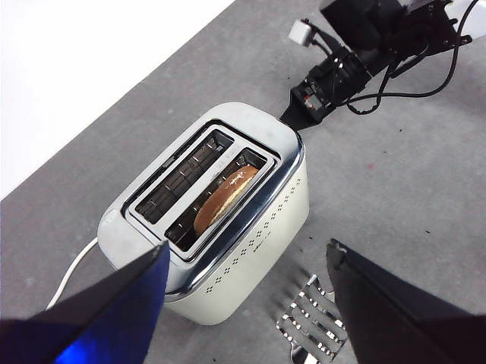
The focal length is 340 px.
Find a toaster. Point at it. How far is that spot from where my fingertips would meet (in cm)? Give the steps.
Where the fingertips would meet: at (248, 251), depth: about 13.3 cm
Toaster: at (216, 267), depth: about 35.0 cm
Forward = object depth - fingertip depth = 35.0 - 13.3 = 21.7 cm
Right of the fingertips: about -3.2 cm
Down from the fingertips: about 5.9 cm
Straight-line distance = sqrt(forward^2 + right^2 + down^2) = sqrt(21.7^2 + (-3.2)^2 + 5.9^2) = 22.7 cm
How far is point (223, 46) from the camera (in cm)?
80.7
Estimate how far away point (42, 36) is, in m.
0.60
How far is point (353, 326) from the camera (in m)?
0.11
